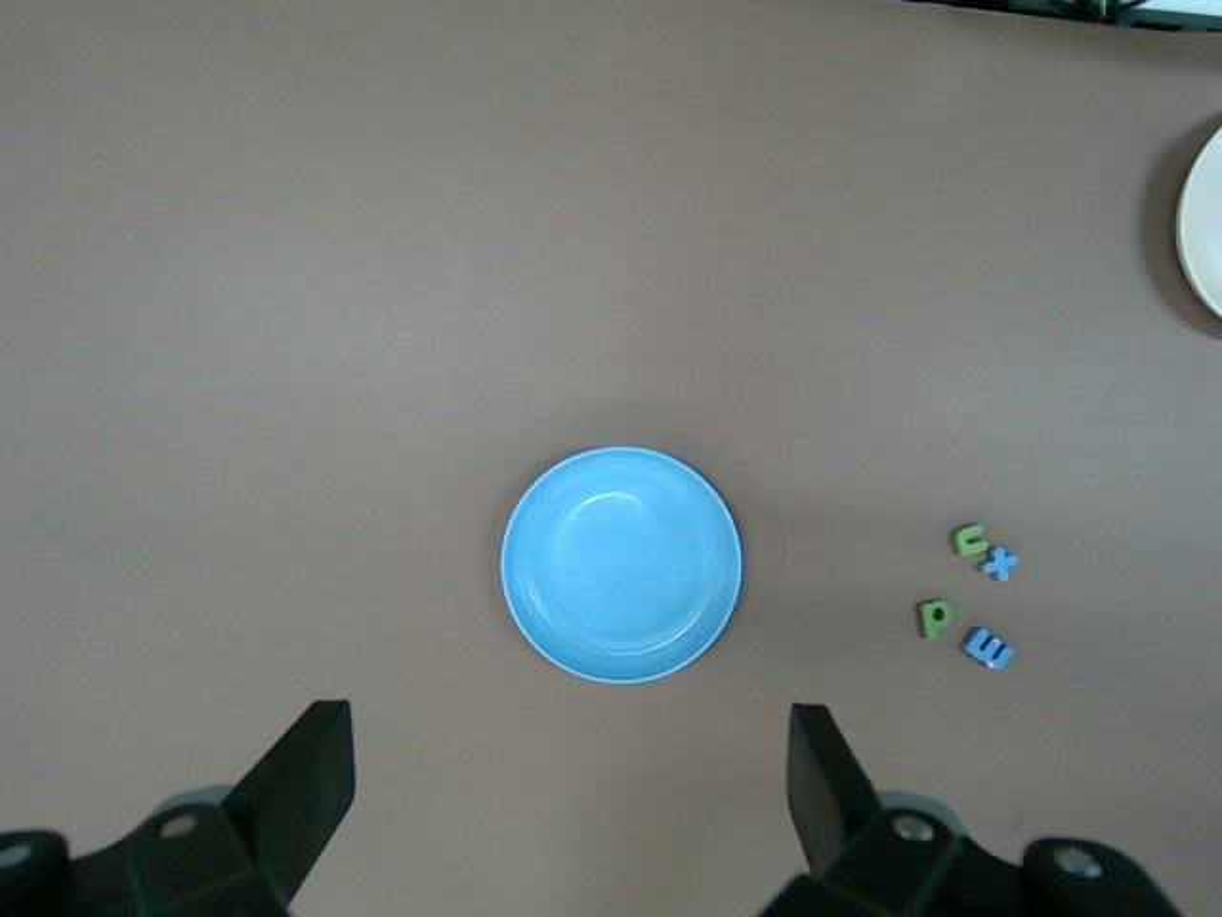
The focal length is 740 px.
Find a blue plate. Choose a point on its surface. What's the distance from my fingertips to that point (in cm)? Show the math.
Where the fingertips would meet: at (570, 746), depth: about 16.4 cm
Blue plate: at (621, 554), depth: about 63.4 cm
Ahead = object depth - fingertip depth = 63.4 - 16.4 = 47.0 cm
Right of the fingertips: about 1.4 cm
Down from the fingertips: about 1.3 cm
Distance = sqrt(ahead^2 + right^2 + down^2) = sqrt(47.0^2 + 1.4^2 + 1.3^2) = 47.0 cm
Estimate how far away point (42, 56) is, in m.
0.615
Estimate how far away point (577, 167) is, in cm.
61.8
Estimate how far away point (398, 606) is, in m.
0.643
